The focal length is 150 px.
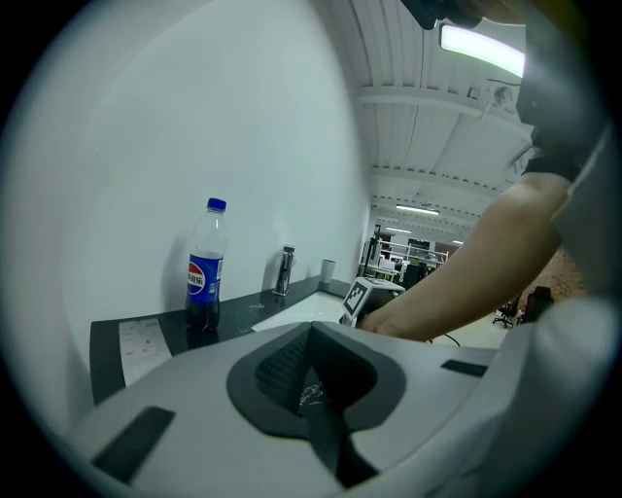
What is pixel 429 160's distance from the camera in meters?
2.260

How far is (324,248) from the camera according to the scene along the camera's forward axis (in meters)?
1.182

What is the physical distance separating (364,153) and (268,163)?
8.389 ft

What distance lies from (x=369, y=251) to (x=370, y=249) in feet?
0.192

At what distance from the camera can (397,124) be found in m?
1.742

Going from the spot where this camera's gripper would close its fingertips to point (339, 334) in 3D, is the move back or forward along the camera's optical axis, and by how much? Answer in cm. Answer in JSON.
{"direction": "back", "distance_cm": 2.7}

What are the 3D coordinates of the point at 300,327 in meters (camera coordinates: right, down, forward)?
(-0.008, 0.055, 0.096)

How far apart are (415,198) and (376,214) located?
138.6 cm

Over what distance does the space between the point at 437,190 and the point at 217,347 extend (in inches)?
188.86

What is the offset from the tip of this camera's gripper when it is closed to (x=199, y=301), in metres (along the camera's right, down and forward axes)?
(-0.234, 0.051, 0.133)

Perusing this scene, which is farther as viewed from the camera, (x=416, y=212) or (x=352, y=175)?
(x=416, y=212)

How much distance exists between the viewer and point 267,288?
0.607m

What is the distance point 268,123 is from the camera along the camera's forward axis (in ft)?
1.311

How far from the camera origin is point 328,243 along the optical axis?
4.083ft

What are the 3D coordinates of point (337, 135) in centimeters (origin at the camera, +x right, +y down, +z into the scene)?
(20.3, -92.0, 100.6)

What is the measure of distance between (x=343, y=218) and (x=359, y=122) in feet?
4.821

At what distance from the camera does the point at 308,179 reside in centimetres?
74.8

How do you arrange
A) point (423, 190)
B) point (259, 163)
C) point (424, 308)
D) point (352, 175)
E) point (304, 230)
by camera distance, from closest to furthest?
point (424, 308)
point (259, 163)
point (304, 230)
point (352, 175)
point (423, 190)

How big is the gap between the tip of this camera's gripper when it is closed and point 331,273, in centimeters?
82.0

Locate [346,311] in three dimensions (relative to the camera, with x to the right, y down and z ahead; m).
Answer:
(0.060, 0.111, 0.243)

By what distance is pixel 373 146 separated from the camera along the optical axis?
2429mm

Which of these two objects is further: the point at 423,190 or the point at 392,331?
the point at 423,190

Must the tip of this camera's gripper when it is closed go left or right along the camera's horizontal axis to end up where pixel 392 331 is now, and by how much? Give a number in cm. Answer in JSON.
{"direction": "right", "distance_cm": 10.3}

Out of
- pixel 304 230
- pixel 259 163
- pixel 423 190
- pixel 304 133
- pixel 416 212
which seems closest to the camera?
pixel 259 163

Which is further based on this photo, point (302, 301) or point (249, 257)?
point (302, 301)

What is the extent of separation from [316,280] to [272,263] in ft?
1.336

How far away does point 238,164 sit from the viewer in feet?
1.156
